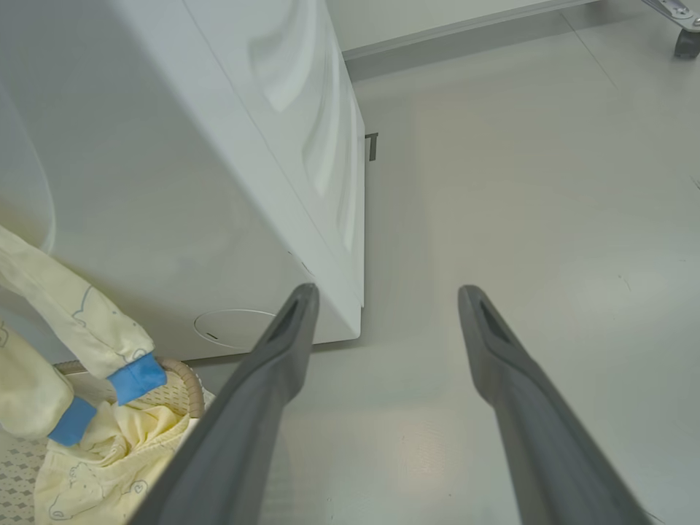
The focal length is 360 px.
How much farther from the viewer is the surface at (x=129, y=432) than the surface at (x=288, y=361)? Approximately 312 mm
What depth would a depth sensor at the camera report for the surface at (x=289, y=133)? Approximately 305 mm
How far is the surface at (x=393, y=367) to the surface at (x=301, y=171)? Approximately 247 mm
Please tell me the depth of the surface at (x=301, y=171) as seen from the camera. Approximately 317 mm
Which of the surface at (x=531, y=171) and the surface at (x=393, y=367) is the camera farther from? The surface at (x=531, y=171)
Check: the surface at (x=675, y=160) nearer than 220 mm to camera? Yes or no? No
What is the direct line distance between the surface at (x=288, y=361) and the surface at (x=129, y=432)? Approximately 417 mm
